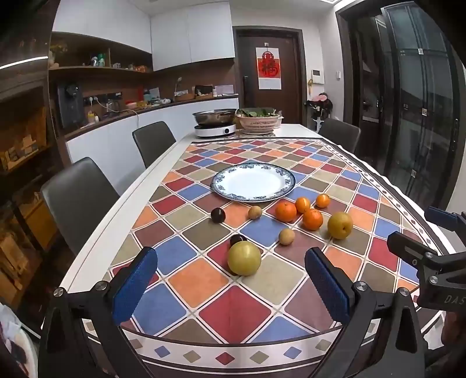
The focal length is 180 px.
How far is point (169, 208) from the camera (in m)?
0.406
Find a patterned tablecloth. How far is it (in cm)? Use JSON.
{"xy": [221, 308], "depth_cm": 19.9}
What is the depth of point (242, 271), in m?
0.226
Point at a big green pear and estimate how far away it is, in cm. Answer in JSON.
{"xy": [243, 258], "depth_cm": 22.6}
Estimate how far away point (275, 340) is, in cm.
15.3
